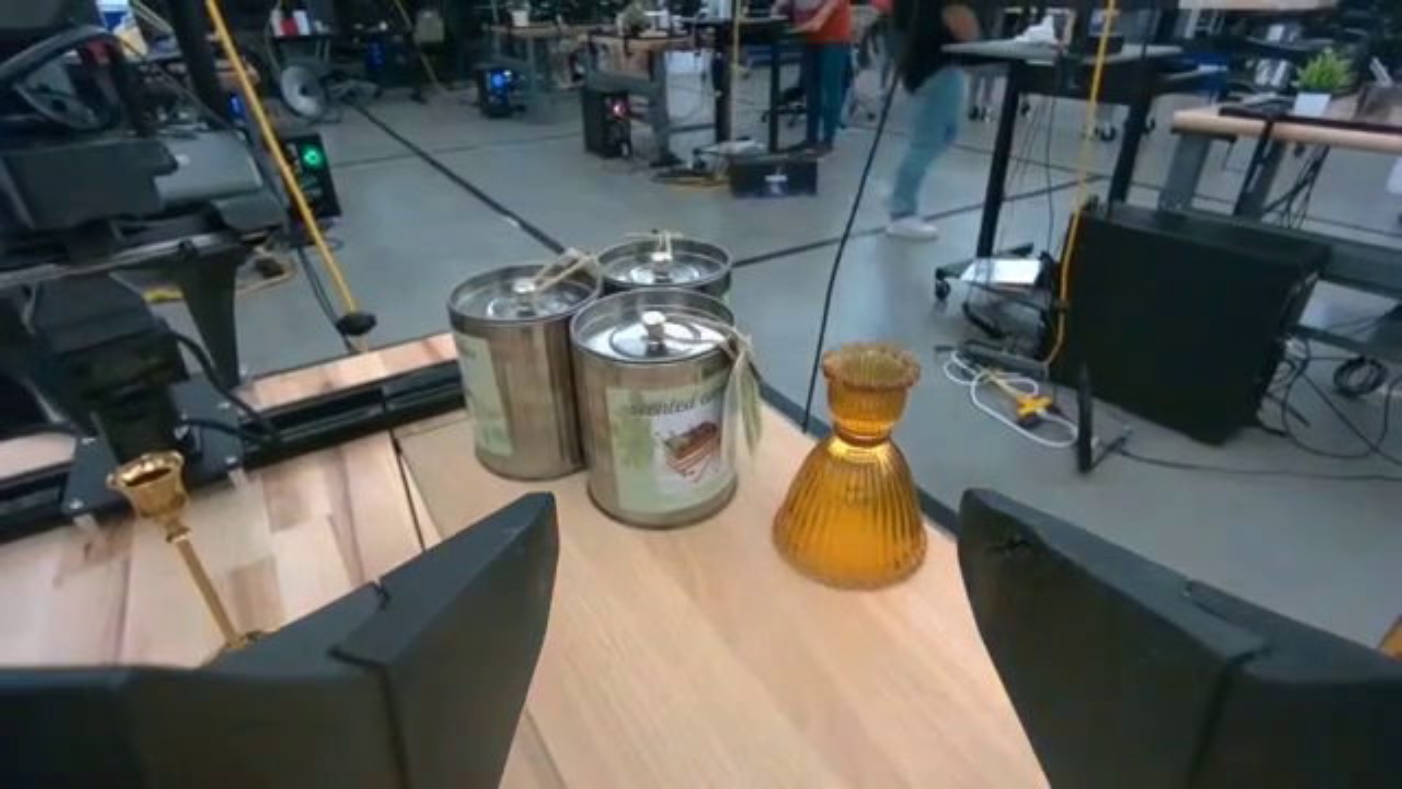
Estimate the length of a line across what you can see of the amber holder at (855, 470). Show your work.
Real size ≈ 10.3 cm
Opposite edges: (851, 345), (851, 588)
Apparent size = 588 - 345 = 243 px
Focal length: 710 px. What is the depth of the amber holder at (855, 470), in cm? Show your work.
Depth = focal length * real size / apparent size = 710 * 10.3 / 243 = 30.1 cm
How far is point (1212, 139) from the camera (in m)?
2.173
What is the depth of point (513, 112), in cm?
659.5
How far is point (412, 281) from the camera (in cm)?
342.0
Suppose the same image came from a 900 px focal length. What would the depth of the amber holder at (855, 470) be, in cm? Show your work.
Depth = focal length * real size / apparent size = 900 * 10.3 / 243 = 38.1 cm
